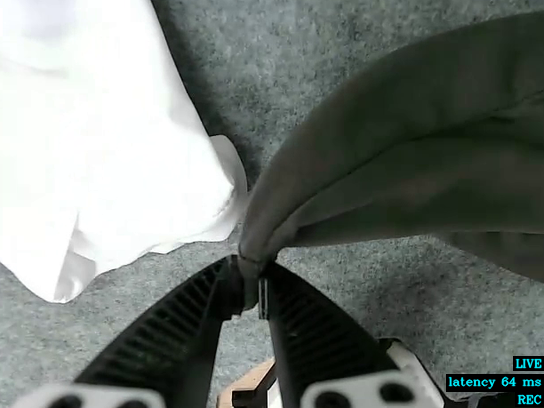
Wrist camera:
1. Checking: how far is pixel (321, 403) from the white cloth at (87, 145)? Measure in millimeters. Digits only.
137
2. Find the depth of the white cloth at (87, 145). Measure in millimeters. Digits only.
164
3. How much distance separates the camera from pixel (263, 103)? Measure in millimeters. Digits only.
184
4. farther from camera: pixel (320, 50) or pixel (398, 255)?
pixel (398, 255)
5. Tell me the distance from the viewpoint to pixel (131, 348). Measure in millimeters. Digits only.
90
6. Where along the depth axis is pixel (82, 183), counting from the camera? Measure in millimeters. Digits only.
171
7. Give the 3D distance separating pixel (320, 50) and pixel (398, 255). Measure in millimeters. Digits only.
117
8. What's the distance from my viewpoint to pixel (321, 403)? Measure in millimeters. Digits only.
74
